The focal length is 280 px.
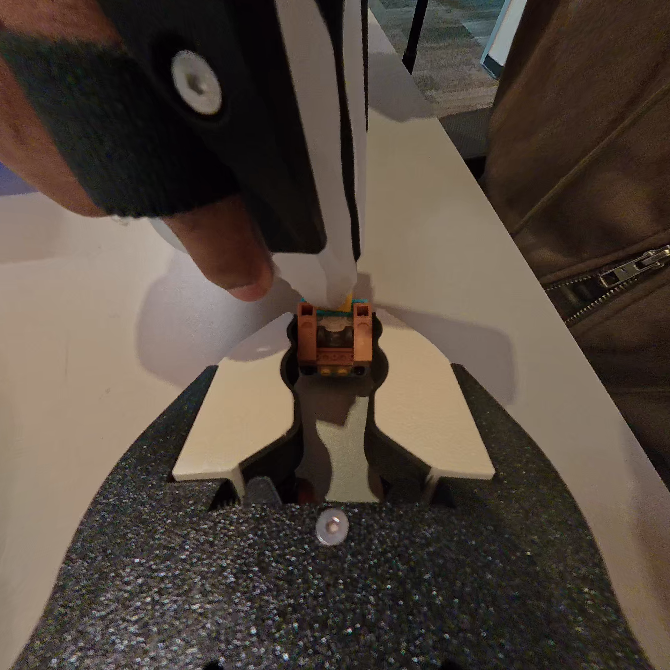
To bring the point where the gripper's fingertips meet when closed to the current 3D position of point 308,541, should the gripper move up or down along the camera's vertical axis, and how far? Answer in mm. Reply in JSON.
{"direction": "down", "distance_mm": 45}

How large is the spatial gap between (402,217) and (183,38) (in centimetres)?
19.6

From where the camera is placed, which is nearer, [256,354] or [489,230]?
[256,354]

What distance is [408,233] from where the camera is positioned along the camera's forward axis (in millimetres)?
203

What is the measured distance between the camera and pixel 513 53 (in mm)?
202

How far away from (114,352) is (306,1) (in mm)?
175

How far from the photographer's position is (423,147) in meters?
0.239

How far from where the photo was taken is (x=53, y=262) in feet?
0.577

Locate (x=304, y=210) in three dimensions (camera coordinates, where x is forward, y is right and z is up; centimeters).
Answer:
(5.5, -0.6, 2.4)

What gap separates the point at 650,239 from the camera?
0.518ft

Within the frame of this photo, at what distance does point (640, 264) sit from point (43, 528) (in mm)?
335

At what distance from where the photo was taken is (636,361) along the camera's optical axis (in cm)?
18.0

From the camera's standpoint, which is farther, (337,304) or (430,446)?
(337,304)

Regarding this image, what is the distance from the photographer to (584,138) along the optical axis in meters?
0.167

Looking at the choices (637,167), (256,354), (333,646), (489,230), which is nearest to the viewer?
(333,646)

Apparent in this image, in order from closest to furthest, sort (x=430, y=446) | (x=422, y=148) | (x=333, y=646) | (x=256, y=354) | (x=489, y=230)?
1. (x=333, y=646)
2. (x=430, y=446)
3. (x=256, y=354)
4. (x=489, y=230)
5. (x=422, y=148)

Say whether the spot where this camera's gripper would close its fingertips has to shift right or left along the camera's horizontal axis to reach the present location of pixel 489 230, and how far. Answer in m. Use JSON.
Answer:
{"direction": "right", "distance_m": 0.115}

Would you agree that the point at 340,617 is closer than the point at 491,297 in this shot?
Yes

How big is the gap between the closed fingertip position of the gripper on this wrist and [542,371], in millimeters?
131

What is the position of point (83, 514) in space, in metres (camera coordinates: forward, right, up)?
(0.127, -0.114, -0.081)

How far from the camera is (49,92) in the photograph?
39mm

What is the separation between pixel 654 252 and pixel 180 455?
0.245m

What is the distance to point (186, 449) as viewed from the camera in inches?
2.65

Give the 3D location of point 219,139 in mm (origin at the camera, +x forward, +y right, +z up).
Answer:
(42, -17, 29)

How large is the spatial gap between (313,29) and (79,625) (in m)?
0.102

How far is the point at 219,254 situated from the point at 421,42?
269.1 centimetres

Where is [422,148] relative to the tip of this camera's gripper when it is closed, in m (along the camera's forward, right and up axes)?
(0.094, 0.075, 0.149)
